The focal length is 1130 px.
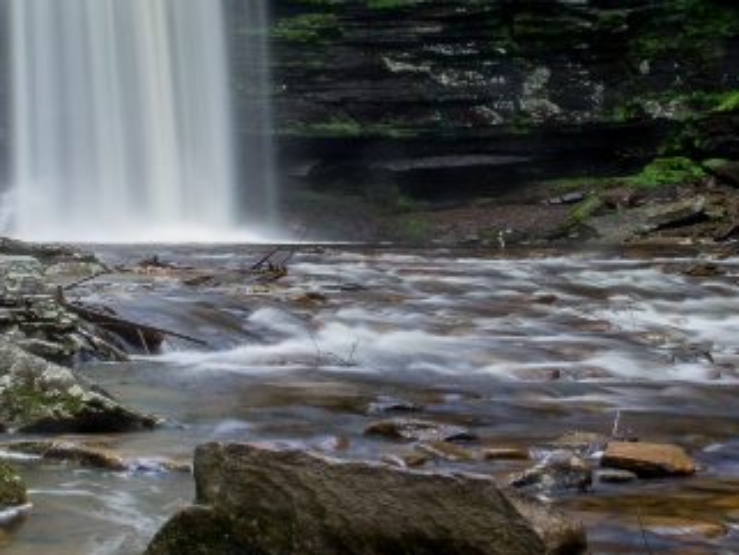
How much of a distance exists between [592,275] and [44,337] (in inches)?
306

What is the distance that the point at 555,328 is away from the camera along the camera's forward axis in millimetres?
9665

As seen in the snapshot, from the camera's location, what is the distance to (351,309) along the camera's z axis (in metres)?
10.3

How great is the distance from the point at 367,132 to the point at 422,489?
63.0 ft

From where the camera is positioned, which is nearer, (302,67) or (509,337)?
(509,337)

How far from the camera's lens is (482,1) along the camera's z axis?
70.6 ft

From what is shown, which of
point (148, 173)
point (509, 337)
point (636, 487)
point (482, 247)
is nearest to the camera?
point (636, 487)

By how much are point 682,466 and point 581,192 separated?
55.2 ft

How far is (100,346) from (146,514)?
12.8ft

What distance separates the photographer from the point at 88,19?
73.0 ft

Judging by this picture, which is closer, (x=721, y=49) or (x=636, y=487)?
(x=636, y=487)

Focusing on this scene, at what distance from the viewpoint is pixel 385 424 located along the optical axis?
582cm

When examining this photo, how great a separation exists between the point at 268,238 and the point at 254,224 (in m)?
1.00

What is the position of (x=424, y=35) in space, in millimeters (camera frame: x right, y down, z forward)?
(1088, -4711, 21863)

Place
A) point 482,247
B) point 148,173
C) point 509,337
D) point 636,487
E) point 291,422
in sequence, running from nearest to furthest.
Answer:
point 636,487 < point 291,422 < point 509,337 < point 482,247 < point 148,173

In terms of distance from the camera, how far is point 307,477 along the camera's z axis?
11.7 feet

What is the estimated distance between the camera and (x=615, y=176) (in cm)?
2185

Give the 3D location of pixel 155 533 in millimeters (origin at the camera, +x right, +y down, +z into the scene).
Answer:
(-721, 864, 3910)

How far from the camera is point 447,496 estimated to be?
3.34 meters

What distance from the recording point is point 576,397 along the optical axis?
6817mm

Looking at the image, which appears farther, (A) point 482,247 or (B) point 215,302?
(A) point 482,247

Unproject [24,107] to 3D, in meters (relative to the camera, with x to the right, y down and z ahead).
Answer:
(-6.71, -3.34, 22.41)

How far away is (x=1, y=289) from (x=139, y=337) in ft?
4.03
